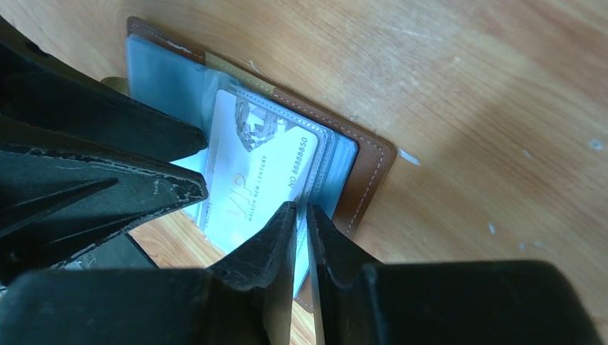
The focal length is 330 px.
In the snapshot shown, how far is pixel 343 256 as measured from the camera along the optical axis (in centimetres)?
8.4

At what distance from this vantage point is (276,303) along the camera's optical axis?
0.244 ft

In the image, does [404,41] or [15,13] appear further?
[15,13]

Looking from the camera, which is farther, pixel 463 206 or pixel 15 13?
pixel 15 13

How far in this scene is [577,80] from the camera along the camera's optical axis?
3.57 inches

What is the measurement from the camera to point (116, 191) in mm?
131

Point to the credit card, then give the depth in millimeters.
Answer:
(256, 169), 157 millimeters

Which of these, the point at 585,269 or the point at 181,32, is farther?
the point at 181,32

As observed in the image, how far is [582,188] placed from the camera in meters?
0.098

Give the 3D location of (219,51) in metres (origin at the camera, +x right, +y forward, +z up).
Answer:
(-0.041, 0.157, 0.058)

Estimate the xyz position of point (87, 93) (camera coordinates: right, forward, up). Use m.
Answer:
(-0.095, 0.145, 0.035)

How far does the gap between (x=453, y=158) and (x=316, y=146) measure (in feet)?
0.170

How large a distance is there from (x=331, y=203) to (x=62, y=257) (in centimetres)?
11.1

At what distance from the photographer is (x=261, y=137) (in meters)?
0.149

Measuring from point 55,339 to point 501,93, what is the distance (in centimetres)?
11.7

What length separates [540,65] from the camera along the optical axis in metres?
0.094

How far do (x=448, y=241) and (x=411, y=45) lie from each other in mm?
74

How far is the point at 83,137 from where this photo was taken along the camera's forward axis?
0.153 m
